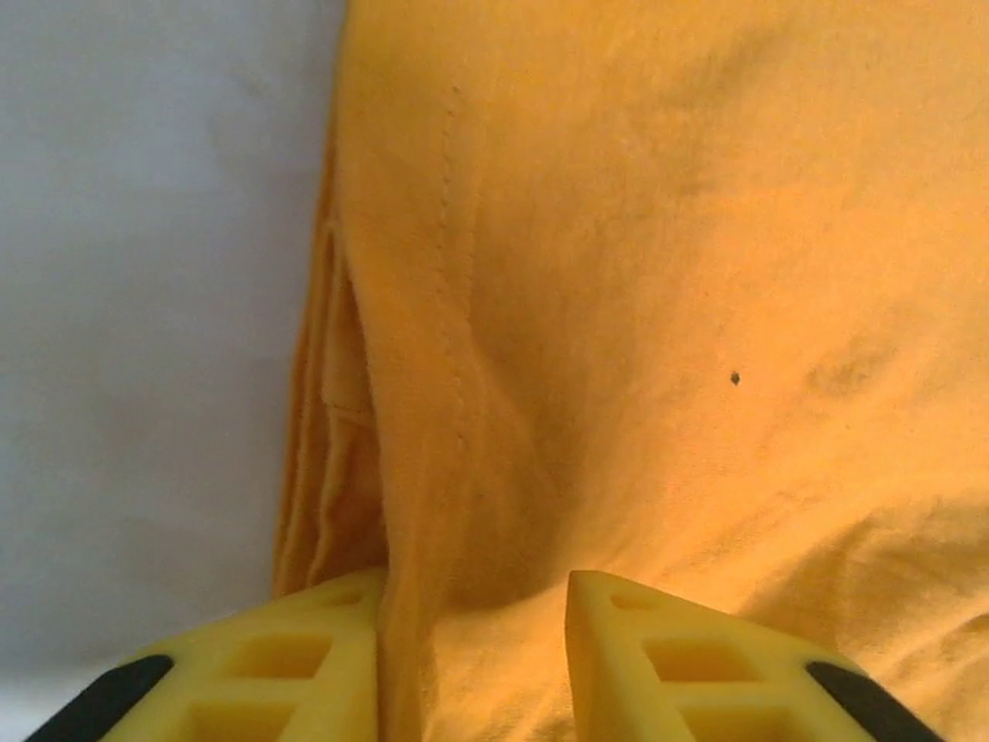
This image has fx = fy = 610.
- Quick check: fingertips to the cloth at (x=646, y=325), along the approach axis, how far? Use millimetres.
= 26
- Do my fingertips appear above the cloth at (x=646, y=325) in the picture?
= no
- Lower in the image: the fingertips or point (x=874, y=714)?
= point (x=874, y=714)
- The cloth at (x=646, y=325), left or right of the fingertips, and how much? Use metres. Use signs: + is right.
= 0.026
